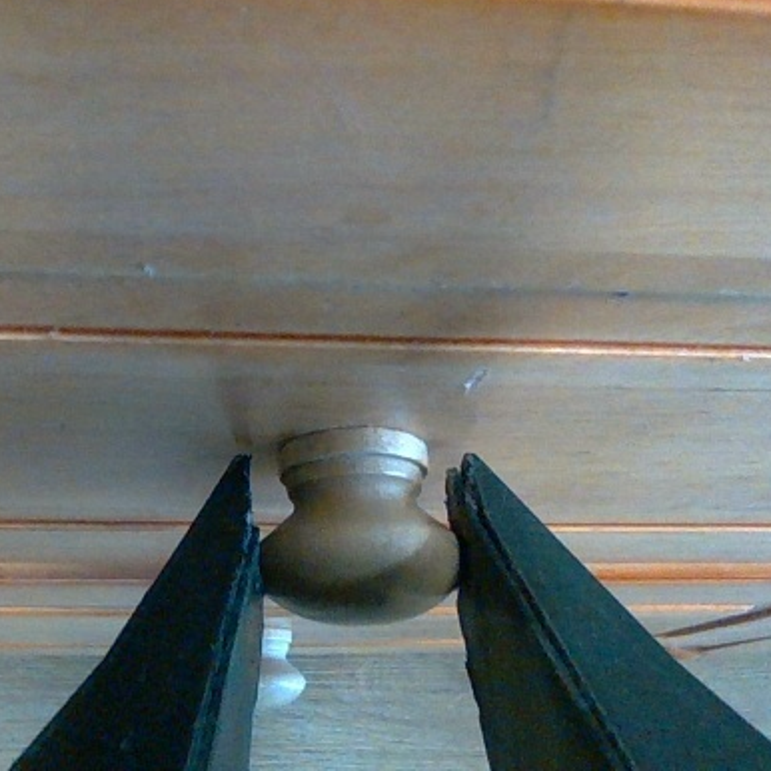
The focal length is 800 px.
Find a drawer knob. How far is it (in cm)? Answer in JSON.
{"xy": [360, 532], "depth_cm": 8.4}
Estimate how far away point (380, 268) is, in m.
0.059
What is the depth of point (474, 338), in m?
0.069
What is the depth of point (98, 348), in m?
0.068
